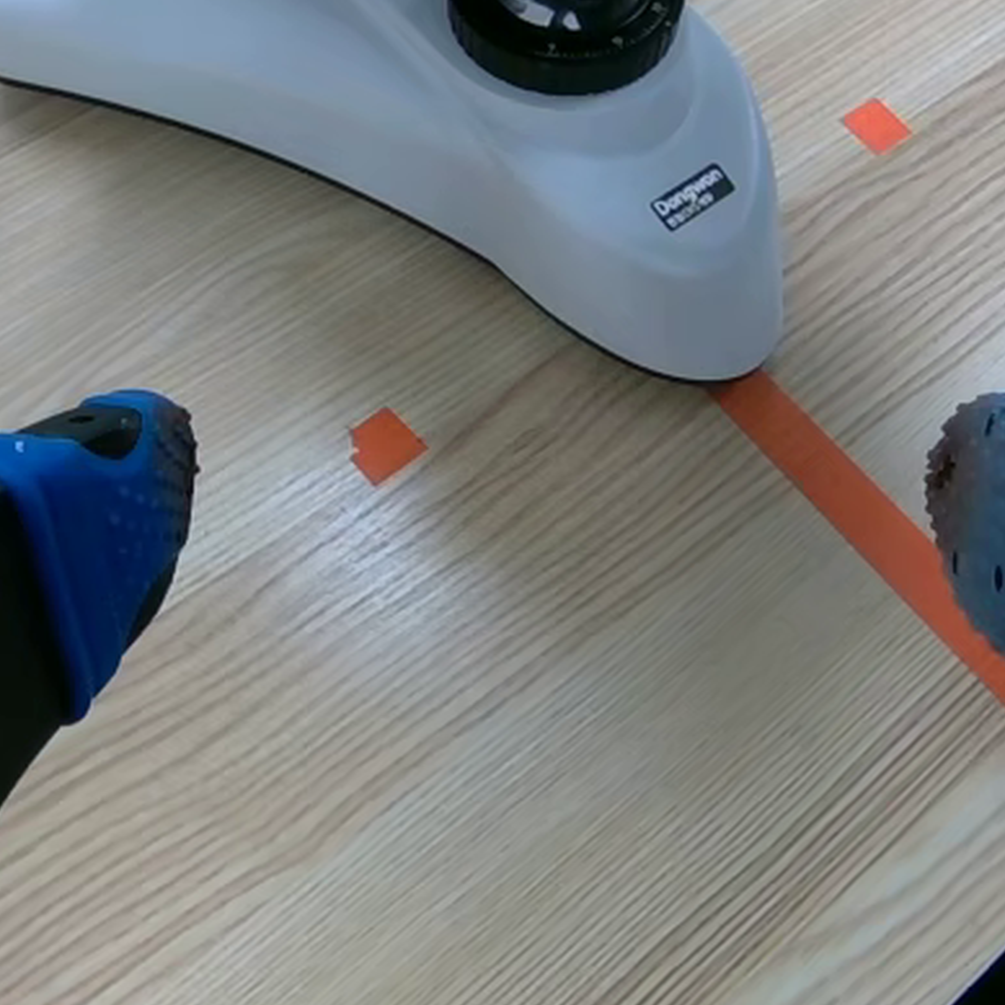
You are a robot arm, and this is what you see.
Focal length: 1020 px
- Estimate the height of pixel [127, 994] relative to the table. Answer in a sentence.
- It's 0 mm up.
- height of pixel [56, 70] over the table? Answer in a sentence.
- It's 22 mm up.
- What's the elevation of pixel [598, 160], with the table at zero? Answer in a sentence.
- It's 62 mm up.
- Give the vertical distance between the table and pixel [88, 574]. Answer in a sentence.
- It's 179 mm up.
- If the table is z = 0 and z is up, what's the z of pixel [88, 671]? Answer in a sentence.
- Its height is 172 mm.
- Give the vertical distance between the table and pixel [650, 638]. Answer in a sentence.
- Its height is 0 mm.
